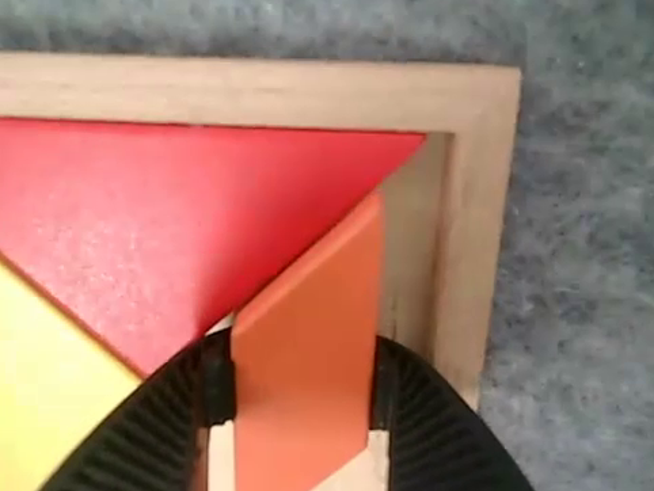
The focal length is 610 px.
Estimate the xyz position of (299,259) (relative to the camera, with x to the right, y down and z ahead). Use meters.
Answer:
(-0.005, 0.003, 0.110)

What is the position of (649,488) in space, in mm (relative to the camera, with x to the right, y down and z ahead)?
(72, 54, 140)

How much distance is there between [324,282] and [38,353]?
0.063m

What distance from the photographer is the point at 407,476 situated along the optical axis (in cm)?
8.9

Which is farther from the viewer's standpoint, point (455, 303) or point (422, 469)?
point (455, 303)

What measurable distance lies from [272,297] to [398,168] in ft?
0.106

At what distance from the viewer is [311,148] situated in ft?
0.352

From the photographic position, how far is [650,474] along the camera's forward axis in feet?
0.454

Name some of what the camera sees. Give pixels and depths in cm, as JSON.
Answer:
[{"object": "red triangle", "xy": [130, 213], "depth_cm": 11.3}, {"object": "square wooden tray", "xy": [483, 198], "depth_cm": 10.7}, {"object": "orange parallelogram", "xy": [304, 369], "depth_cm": 11.3}]

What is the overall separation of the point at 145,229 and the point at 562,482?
106 mm

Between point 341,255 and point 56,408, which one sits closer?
point 341,255

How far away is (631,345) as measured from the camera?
0.127 metres

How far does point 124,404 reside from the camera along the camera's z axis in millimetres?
98

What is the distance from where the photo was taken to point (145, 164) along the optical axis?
110 mm

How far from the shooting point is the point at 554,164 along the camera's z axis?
11.5cm

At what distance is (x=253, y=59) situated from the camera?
103 millimetres

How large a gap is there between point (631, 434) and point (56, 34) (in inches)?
5.53
